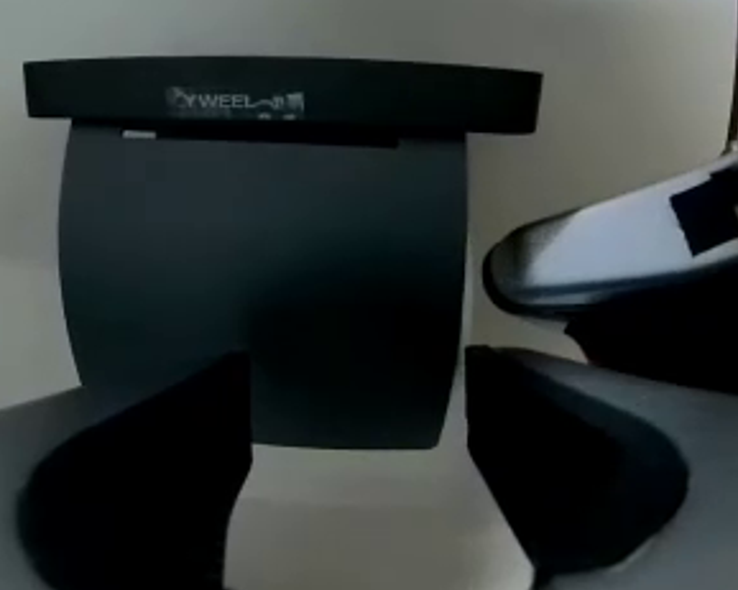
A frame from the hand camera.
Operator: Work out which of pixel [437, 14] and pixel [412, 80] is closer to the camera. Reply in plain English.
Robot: Weighing pixel [437, 14] against pixel [412, 80] for camera distance, the nearer is pixel [412, 80].
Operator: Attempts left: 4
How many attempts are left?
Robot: There are 4 attempts left.
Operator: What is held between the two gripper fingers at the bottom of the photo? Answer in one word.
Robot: Nothing
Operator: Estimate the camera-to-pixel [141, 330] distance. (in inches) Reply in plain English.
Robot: The distance from the camera to pixel [141, 330] is 4.7 inches.
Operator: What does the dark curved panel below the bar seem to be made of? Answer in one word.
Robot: Plastic
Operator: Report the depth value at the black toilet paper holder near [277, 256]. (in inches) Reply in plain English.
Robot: The distance between the lens and the black toilet paper holder near [277, 256] is 4.4 inches.
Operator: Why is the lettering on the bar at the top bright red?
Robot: The lettering isn't red; it is a pale whitish grey.
